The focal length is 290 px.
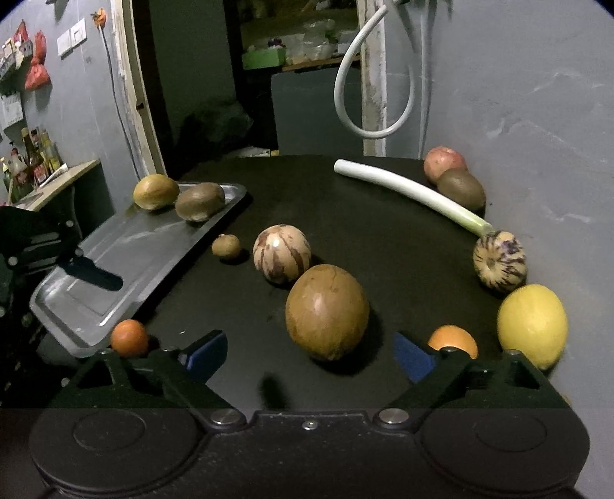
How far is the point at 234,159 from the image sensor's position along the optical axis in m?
0.53

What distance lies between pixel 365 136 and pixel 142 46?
0.81 m

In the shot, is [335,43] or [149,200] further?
[335,43]

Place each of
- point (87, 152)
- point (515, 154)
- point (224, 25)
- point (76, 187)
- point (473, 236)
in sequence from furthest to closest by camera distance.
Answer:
1. point (224, 25)
2. point (76, 187)
3. point (87, 152)
4. point (473, 236)
5. point (515, 154)

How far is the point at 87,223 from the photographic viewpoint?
101.3 cm

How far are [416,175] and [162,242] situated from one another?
381 mm

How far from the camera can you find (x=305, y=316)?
17.1 cm

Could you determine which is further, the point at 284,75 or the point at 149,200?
the point at 284,75

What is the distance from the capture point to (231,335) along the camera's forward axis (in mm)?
218

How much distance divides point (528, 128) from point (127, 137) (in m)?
1.05

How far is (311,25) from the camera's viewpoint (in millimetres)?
1424

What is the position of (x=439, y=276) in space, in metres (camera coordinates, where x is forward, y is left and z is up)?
(0.249, -0.119, -0.012)

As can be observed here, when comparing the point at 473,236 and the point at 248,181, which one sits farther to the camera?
the point at 248,181

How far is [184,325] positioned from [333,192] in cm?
25.7

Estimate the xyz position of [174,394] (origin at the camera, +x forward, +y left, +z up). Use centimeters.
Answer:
(6.3, 3.6, -3.4)

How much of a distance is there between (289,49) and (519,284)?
2.04 meters

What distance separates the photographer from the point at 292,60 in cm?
160.5

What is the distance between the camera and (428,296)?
23.3 cm

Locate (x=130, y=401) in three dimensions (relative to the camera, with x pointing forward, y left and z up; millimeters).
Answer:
(54, 44, -34)

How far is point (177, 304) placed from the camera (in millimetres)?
246

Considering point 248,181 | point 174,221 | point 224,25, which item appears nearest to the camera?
point 174,221

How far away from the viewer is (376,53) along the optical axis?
1.811 feet

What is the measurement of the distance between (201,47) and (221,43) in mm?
155
